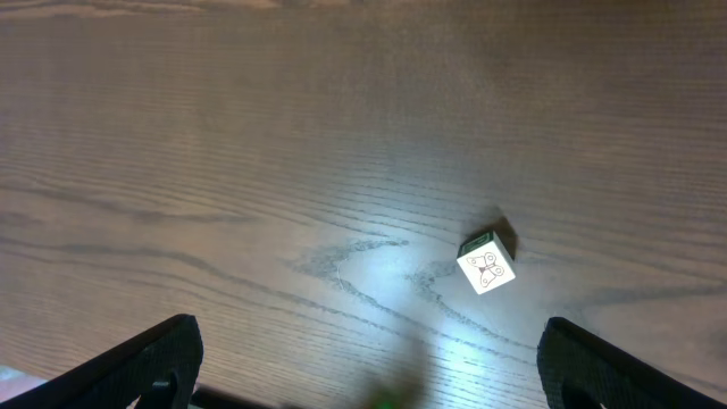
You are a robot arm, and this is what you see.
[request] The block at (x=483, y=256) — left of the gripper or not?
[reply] no
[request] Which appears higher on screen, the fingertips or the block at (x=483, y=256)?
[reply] the block at (x=483, y=256)
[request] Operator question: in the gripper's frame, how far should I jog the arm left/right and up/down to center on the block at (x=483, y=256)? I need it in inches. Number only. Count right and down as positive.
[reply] 3.2, 2.9
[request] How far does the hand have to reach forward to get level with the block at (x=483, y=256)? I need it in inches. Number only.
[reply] 5.7
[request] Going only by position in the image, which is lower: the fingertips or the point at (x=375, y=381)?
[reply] the point at (x=375, y=381)
